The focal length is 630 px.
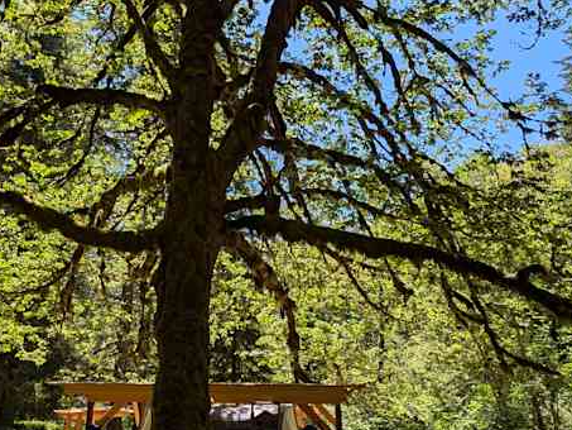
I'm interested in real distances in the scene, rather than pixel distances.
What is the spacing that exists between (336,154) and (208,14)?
271 centimetres

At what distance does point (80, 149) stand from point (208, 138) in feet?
11.9

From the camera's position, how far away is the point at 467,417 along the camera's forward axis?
19.2 meters

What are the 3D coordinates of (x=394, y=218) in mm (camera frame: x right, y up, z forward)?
(1408, -10, 8912)

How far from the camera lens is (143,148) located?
11257 millimetres

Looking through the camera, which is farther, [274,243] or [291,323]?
[274,243]

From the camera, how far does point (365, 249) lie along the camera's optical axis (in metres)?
8.21

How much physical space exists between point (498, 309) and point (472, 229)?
150cm

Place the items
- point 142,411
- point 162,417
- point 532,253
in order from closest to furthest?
point 162,417 → point 532,253 → point 142,411

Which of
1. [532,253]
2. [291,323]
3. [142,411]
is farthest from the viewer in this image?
[142,411]

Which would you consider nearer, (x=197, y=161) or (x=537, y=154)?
(x=197, y=161)

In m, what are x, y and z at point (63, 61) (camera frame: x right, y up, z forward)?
(-4.64, 3.18, 12.26)

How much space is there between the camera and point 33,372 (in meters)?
24.5

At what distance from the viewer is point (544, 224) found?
27.6ft

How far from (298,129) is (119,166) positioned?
3727mm

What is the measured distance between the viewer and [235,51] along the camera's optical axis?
35.5 ft

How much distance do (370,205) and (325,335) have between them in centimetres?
506

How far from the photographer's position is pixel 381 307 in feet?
34.5

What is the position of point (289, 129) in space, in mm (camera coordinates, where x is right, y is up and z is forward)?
(-17, 1566, 11314)

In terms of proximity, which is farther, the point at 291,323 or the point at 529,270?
the point at 291,323

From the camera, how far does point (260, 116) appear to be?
7.55 metres

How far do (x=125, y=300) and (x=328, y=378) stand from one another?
7156 mm

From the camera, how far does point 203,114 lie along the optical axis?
802 centimetres
